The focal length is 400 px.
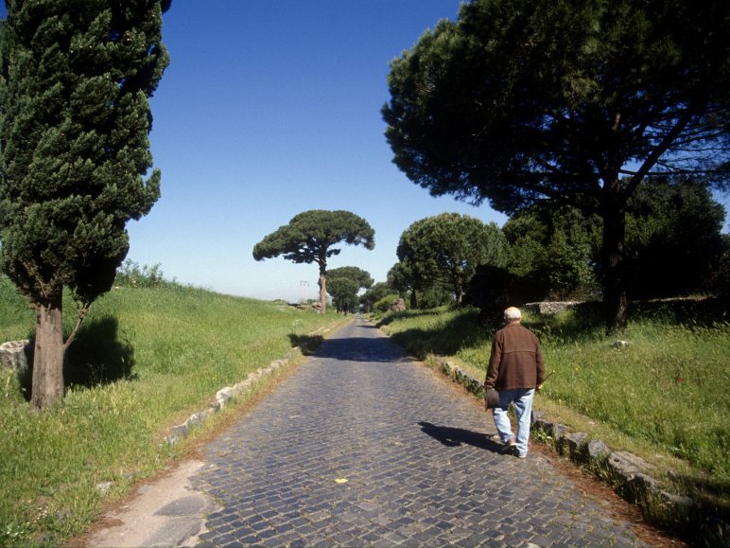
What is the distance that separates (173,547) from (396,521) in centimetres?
182

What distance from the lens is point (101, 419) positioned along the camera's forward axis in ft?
17.6

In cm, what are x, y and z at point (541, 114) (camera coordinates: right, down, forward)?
(467, -423, 1079)

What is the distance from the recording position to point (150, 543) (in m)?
3.16

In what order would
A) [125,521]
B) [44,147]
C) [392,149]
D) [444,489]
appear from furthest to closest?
[392,149] → [44,147] → [444,489] → [125,521]

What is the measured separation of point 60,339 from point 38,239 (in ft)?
4.97

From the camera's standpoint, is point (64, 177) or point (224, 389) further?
point (224, 389)

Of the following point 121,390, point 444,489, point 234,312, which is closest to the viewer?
point 444,489

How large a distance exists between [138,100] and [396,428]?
22.1 feet

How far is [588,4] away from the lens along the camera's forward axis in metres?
8.35

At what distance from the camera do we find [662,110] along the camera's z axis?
1010cm

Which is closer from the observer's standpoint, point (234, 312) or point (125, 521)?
point (125, 521)

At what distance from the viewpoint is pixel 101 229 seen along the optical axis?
6.07 meters

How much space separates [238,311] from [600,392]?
18.7 meters

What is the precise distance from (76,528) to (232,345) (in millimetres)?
9794

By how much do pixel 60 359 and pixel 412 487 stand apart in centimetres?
541

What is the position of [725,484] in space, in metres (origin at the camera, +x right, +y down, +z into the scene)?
(3.36, 1.96, 3.82)

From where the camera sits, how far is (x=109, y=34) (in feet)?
20.6

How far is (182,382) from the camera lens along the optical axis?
790 cm

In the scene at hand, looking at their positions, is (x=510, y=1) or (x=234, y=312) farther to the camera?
(x=234, y=312)

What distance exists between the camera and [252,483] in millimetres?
4285

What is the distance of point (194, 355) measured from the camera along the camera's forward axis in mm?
10382

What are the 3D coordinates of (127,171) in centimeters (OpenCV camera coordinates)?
(-380, -163, 639)
